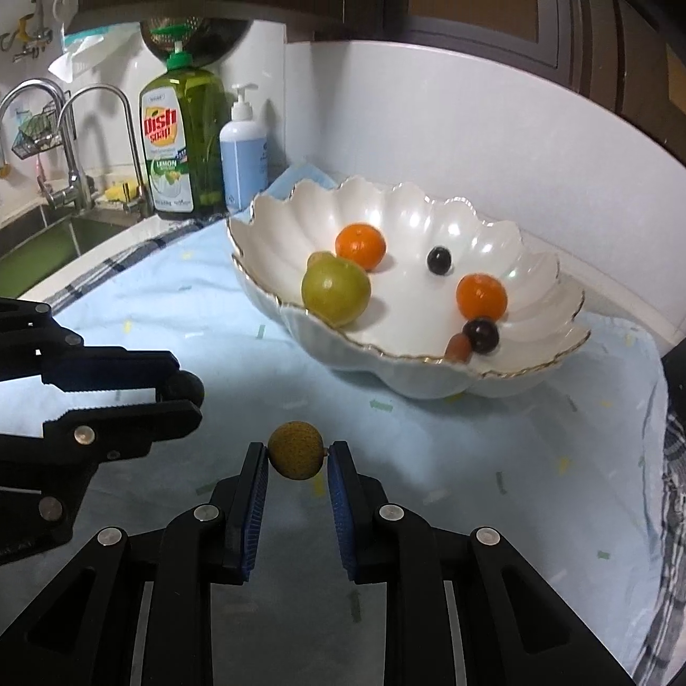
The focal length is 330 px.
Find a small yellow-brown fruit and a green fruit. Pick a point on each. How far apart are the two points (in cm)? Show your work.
Small yellow-brown fruit: at (297, 448), depth: about 11.5 cm
Green fruit: at (335, 286), depth: about 20.3 cm
Offset in the image plane: about 8.3 cm
Depth offset = 20.3 - 11.5 = 8.8 cm
Straight-line distance = sqrt(offset in the image plane^2 + depth offset^2) = sqrt(8.3^2 + 8.8^2) = 12.1 cm
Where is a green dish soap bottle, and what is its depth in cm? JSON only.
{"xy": [182, 105], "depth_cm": 27.7}
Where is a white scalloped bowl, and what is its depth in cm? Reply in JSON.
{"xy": [408, 322], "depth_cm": 23.9}
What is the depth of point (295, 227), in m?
0.289
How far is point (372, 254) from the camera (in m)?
0.266
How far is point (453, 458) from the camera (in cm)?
16.4
